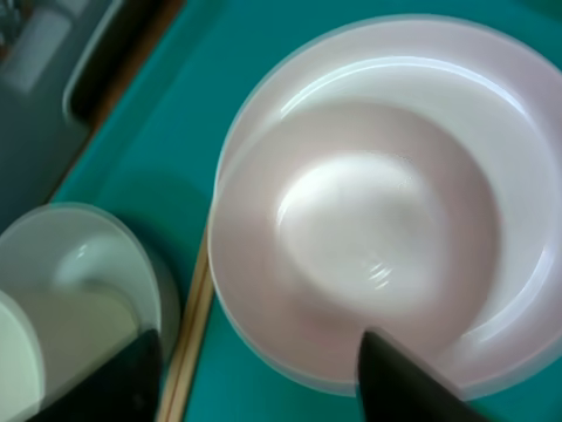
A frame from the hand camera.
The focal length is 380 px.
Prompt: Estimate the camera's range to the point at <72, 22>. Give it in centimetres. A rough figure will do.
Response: 20 centimetres

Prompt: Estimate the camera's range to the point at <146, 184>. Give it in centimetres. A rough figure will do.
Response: 24 centimetres

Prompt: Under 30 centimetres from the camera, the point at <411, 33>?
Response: yes

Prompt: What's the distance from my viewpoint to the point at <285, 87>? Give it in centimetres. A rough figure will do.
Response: 21 centimetres

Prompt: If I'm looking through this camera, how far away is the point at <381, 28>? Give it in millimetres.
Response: 201 millimetres

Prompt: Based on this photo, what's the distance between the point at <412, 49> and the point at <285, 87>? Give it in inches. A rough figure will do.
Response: 3 inches

